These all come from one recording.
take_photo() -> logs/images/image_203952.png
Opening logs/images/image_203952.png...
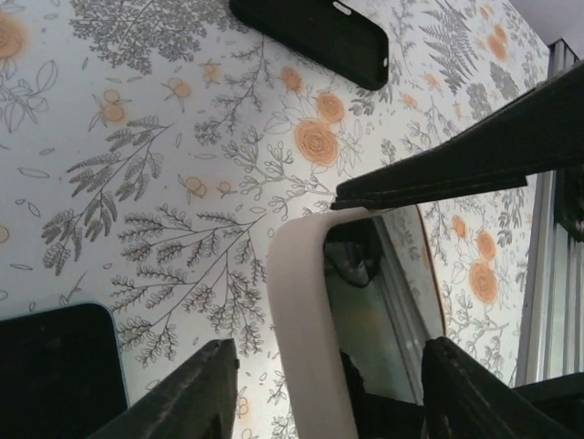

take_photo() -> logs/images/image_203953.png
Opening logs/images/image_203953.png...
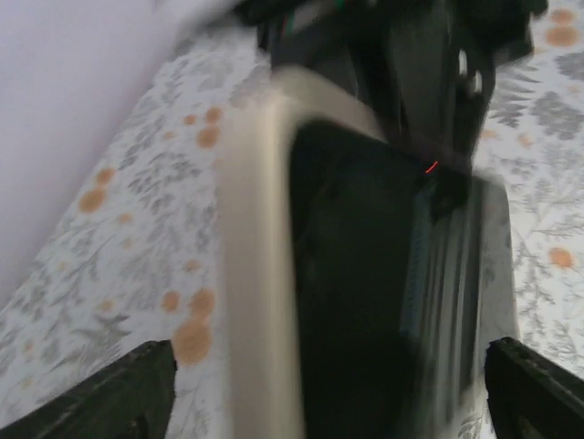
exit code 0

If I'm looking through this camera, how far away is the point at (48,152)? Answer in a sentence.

The point at (48,152) sits 53.0 cm from the camera.

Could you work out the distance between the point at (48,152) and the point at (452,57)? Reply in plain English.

Straight-line distance, the point at (48,152) to the point at (452,57): 54.9 cm.

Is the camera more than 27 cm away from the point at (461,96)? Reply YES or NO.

NO

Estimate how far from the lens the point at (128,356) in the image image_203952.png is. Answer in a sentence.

From where the picture was taken, the point at (128,356) in the image image_203952.png is about 20.3 cm away.

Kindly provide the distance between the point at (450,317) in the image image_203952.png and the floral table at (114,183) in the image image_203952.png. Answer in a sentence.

The segment joining the point at (450,317) in the image image_203952.png and the floral table at (114,183) in the image image_203952.png has a length of 26.8 cm.

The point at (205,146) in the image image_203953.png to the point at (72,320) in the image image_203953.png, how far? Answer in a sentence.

Measured point to point, the point at (205,146) in the image image_203953.png and the point at (72,320) in the image image_203953.png are 26.6 cm apart.

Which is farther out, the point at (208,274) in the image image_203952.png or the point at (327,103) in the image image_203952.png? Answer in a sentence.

Out of the point at (208,274) in the image image_203952.png and the point at (327,103) in the image image_203952.png, the one further from the camera is the point at (327,103) in the image image_203952.png.

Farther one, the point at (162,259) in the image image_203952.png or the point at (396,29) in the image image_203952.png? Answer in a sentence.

Between the point at (162,259) in the image image_203952.png and the point at (396,29) in the image image_203952.png, the object deeper in the scene is the point at (396,29) in the image image_203952.png.

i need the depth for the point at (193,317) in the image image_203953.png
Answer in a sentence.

The estimated depth of the point at (193,317) in the image image_203953.png from the camera is 42.8 cm.

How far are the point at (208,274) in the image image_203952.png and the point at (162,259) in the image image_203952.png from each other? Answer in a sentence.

The straight-line distance between the point at (208,274) in the image image_203952.png and the point at (162,259) in the image image_203952.png is 2.7 cm.

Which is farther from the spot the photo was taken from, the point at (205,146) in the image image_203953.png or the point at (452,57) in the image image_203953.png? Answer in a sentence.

Seen from the camera, of the point at (205,146) in the image image_203953.png and the point at (452,57) in the image image_203953.png the further one is the point at (205,146) in the image image_203953.png.

